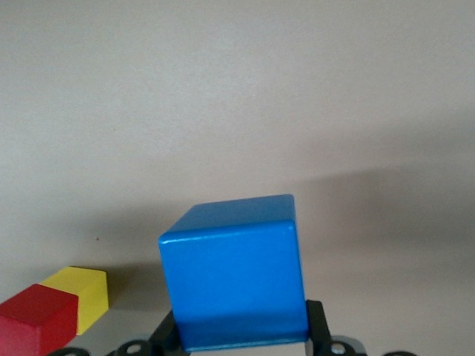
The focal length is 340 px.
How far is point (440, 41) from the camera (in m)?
0.268
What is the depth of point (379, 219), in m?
0.313
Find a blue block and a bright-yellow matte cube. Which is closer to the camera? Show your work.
Blue block: pixel (231, 261), depth: about 12.6 cm
Bright-yellow matte cube: pixel (85, 282), depth: about 35.1 cm
Depths: 12.6 < 35.1
Closer to the camera: blue block
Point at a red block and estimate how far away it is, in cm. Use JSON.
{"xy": [32, 324], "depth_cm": 28.5}
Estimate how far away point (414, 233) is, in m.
0.311
